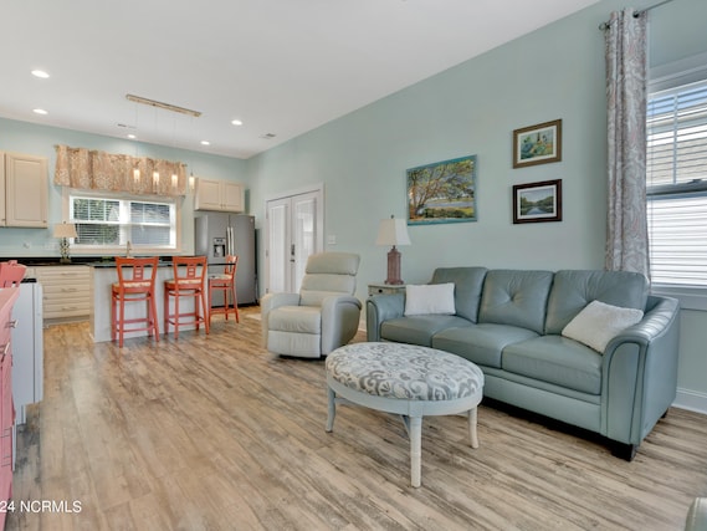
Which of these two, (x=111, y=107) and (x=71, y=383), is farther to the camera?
(x=111, y=107)

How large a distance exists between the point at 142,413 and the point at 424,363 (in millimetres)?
1885

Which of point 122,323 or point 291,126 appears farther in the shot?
point 291,126

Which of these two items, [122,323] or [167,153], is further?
[167,153]

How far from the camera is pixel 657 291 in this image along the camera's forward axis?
8.38 ft

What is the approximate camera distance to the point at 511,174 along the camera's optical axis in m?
3.29

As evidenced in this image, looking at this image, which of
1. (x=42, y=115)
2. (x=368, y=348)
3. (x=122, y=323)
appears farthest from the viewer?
(x=42, y=115)

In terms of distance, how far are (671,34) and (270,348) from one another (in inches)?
158

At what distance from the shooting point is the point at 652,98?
256 cm

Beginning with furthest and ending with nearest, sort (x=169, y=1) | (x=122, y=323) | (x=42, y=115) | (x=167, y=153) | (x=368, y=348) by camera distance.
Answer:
(x=167, y=153) → (x=42, y=115) → (x=122, y=323) → (x=169, y=1) → (x=368, y=348)

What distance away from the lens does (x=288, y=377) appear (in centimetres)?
318

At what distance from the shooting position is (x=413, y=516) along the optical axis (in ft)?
4.84

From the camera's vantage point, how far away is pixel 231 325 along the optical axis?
17.5 ft

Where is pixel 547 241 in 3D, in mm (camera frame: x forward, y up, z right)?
(3045, 197, 1625)

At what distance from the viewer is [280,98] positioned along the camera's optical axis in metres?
4.65

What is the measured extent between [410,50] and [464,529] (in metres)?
3.68

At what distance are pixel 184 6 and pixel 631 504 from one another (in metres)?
4.10

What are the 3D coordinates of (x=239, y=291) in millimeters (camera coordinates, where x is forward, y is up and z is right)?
(6814, -474, -2061)

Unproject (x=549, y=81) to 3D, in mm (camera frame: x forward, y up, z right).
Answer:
(3014, 1523, 1629)

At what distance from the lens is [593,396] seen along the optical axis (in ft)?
6.38

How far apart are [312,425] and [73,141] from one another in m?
6.16

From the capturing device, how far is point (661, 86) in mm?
2491

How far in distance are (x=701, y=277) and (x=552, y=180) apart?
120cm
